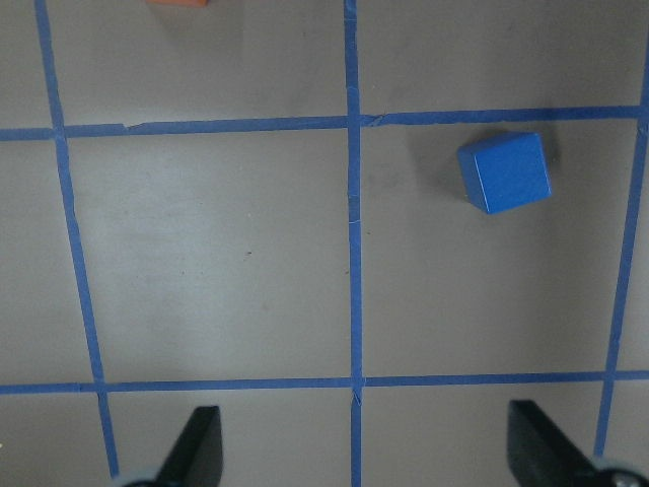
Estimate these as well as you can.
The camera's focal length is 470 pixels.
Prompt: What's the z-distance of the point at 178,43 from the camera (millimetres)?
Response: It's 374 mm away.

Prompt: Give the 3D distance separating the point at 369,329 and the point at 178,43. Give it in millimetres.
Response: About 291 mm, straight-line.

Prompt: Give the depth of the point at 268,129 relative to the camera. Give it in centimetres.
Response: About 39.0 cm from the camera.

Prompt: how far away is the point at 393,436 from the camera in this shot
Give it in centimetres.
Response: It's 46.2 cm away.

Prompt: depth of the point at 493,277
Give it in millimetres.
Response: Maybe 419 mm.

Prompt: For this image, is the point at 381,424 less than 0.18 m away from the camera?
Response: Nope.

